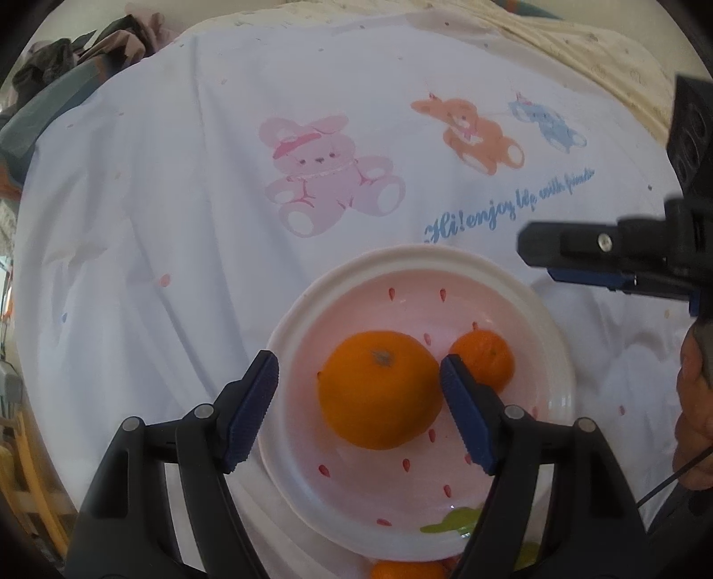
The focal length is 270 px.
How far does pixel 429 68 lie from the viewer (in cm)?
30.7

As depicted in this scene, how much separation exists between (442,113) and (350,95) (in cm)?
10.7

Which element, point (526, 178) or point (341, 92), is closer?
point (526, 178)

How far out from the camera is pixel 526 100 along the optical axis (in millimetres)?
292

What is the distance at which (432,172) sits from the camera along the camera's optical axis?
220 mm

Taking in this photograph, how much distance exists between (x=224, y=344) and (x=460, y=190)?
0.705 ft

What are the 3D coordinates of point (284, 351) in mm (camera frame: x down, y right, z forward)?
(37, -41, 148)

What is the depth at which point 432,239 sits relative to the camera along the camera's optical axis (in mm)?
197

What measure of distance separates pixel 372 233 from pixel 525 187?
0.536 ft

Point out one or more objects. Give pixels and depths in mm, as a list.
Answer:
- white cloth-covered tabletop (187, 186): 201 mm

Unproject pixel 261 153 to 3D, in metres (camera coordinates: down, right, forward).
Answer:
(-0.125, -0.091, 0.228)

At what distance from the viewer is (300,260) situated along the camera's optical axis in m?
0.190

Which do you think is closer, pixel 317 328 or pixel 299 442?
pixel 299 442

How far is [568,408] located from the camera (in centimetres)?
12.6

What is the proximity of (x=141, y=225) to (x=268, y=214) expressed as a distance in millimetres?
122

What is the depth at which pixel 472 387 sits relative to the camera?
8.5cm

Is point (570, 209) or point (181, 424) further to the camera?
point (570, 209)

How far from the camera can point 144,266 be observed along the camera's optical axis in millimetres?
168
